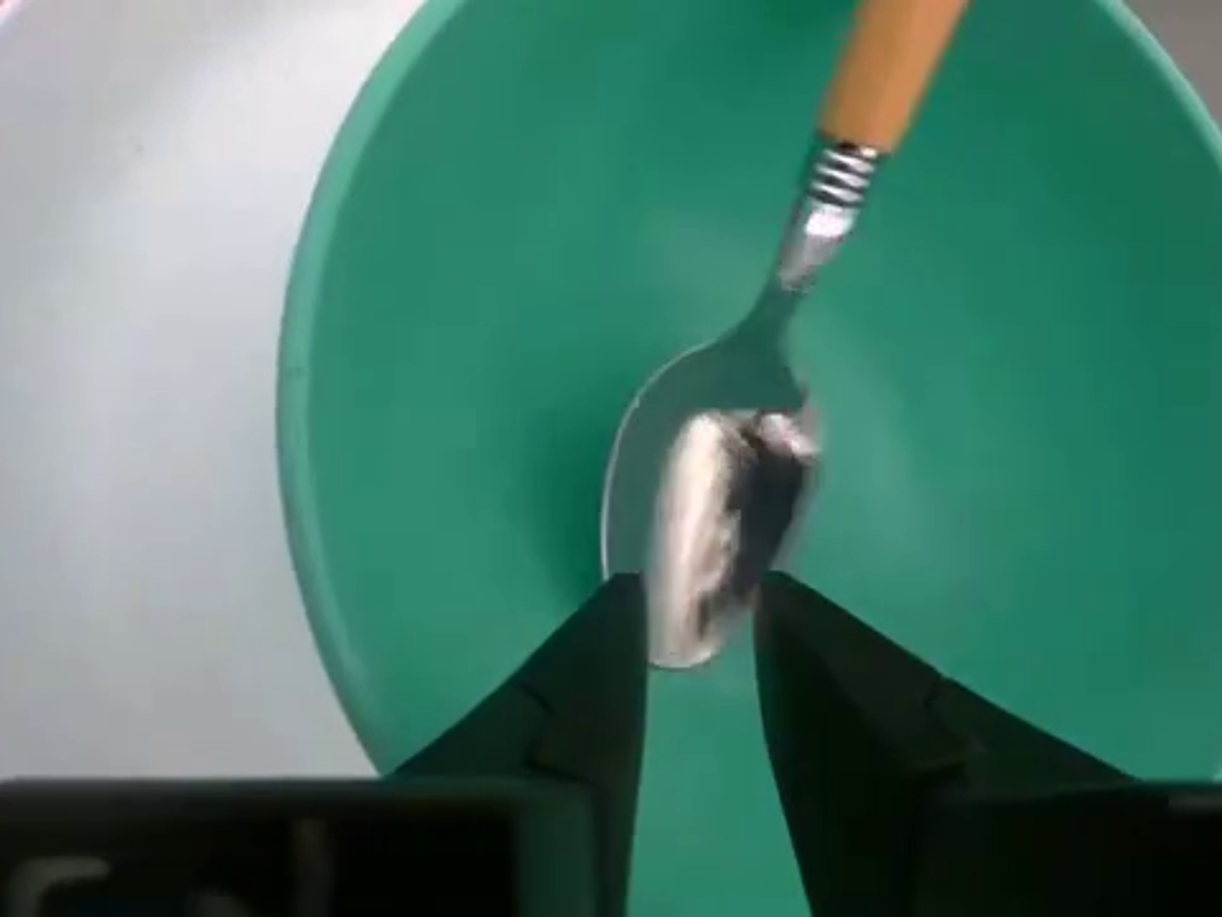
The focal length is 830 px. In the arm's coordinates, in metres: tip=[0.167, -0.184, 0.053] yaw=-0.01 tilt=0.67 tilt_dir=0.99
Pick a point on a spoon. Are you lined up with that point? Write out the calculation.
Spoon: at (721, 510)
Where the gripper would land if lowered vertically: (698, 604)
Error right in the picture ≈ 0.001 m
Error up in the picture ≈ 0.012 m
Picture right, in the arm's axes = (cos(yaw), sin(yaw)) = (cos(-0.01), sin(-0.01)) = (1.000, -0.010)
Picture up, in the arm's axes = (-sin(yaw), cos(yaw)) = (0.010, 1.000)
Move = error right · picture right + error up · picture up = 0.001 · (1.000, -0.010) + 0.012 · (0.010, 1.000) = (0.001, 0.012) m
New position = tip + move = (0.167, -0.184) + (0.001, 0.012) = (0.168, -0.172) m
Length of the move = √(0.001² + 0.012²) = 0.012 m
Lined up (within 0.02 m)? 0.012 < 0.02, so yes
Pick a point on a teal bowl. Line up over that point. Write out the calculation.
Teal bowl: at (462, 332)
Where the gripper would land if lowered vertically: (698, 604)
Error right in the picture ≈ -0.031 m
Error up in the picture ≈ 0.040 m
Picture right, in the arm's axes = (cos(yaw), sin(yaw)) = (cos(-0.01), sin(-0.01)) = (1.000, -0.010)
Picture up, in the arm's axes = (-sin(yaw), cos(yaw)) = (0.010, 1.000)
Move = error right · picture right + error up · picture up = -0.031 · (1.000, -0.010) + 0.040 · (0.010, 1.000) = (-0.031, 0.040) m
New position = tip + move = (0.167, -0.184) + (-0.031, 0.040) = (0.136, -0.144) m
Length of the move = √((-0.031)² + 0.040²) = 0.051 m
Lined up before the move (within 0.02 m)? 0.051 ≥ 0.02, so no
